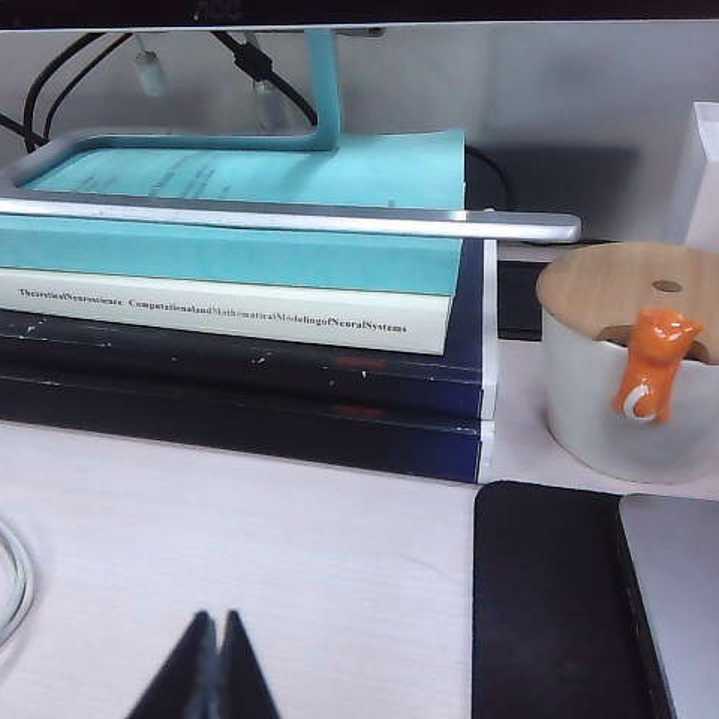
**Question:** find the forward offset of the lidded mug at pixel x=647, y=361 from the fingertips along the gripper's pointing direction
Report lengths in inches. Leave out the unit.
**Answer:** 6.4

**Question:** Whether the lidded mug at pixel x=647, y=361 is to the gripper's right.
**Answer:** Yes

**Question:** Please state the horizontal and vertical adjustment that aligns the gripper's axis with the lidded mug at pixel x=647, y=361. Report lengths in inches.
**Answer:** right by 5.6 and down by 2.2

